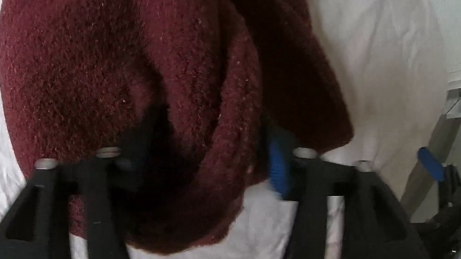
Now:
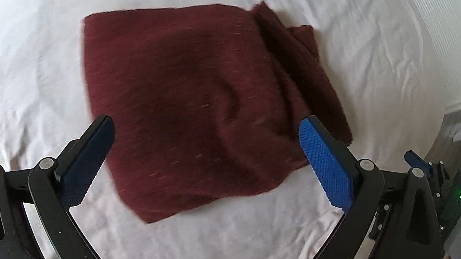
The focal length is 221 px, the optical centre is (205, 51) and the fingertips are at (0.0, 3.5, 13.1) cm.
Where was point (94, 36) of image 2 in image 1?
[5, 10]
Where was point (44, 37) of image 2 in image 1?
out of view
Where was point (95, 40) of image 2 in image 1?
[5, 15]
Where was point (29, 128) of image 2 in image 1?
out of view
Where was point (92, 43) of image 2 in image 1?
[3, 19]
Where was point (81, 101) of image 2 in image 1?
[0, 93]
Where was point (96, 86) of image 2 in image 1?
[2, 76]
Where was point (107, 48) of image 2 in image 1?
[14, 25]
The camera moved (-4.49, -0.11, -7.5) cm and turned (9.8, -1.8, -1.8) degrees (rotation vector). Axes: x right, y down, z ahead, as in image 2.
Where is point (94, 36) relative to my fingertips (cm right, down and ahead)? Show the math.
Same point in image 1: (5, 10)
Lens distortion: too large to triangulate
Depth ≈ 22.9 cm
Right of the camera ≈ -12.6 cm
Down from the camera ≈ -1.7 cm
Offset = (right, down, depth) − fingertips = (-12.6, -1.7, 22.9) − (0.0, 3.5, 13.1) = (-12.6, -5.2, 9.8) cm
Between the fingers? no
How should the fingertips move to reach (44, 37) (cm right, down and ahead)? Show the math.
Same point in image 1: out of view, so can't triangulate
Depth ≈ 24.4 cm
Right of the camera ≈ -22.0 cm
Down from the camera ≈ -1.9 cm
Offset = (right, down, depth) − fingertips = (-22.0, -1.9, 24.4) − (0.0, 3.5, 13.1) = (-22.0, -5.4, 11.3) cm
Between the fingers? no
